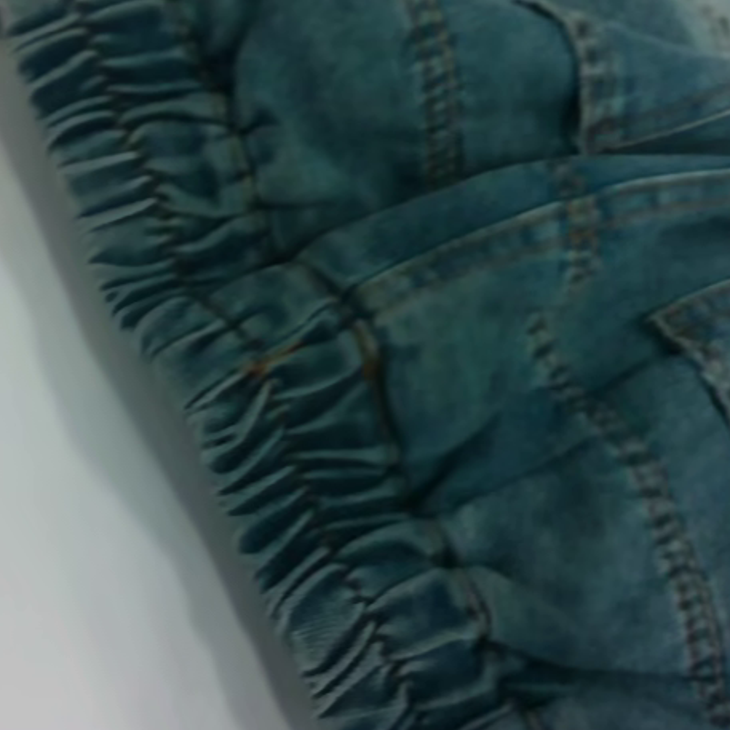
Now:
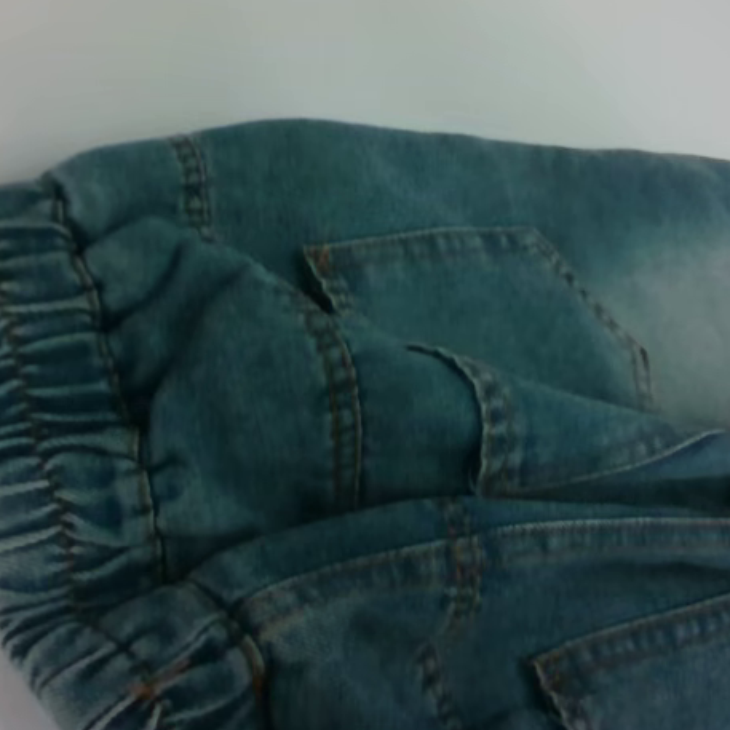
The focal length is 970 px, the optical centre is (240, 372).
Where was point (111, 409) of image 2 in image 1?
[191, 77]
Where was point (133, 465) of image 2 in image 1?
[222, 130]
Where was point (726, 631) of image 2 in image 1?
out of view
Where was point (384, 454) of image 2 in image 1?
[479, 109]
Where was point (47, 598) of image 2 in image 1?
[151, 271]
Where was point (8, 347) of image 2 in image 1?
[76, 15]
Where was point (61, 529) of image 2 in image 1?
[156, 201]
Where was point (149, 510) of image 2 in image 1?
[245, 175]
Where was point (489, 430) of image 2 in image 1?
[588, 71]
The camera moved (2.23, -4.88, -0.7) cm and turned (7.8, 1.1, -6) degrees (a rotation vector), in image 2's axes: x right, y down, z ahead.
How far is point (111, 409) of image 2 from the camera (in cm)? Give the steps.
Same point in image 1: (191, 77)
Lens distortion: small
Without the rotation = (191, 77) rotated by (-7.8, -1.1, 6) degrees = (198, 212)
Parallax in y = 212 - 409 = -197 px
Pixels from centre = 212 - 372 = -160 px
Depth = (focal length * move down - pixels from centre * move ahead) / parallax = (970 * (-4.88) - (-160) * (-0.7)) / (-197) = (-4733.6 - 112) / (-197) = -4845.6 / (-197) = 24.6 cm
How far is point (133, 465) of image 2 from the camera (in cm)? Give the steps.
Same point in image 1: (222, 130)
Lens distortion: small
Without the rotation = (222, 130) rotated by (-7.8, -1.1, 6) degrees = (222, 265)
Parallax in y = 265 - 465 = -200 px
Pixels from centre = 265 - 372 = -107 px
Depth = (focal length * move down - pixels from centre * move ahead) / parallax = (970 * (-4.88) - (-107) * (-0.7)) / (-200) = (-4733.6 - 74.9) / (-200) = -4808.5 / (-200) = 24.0 cm
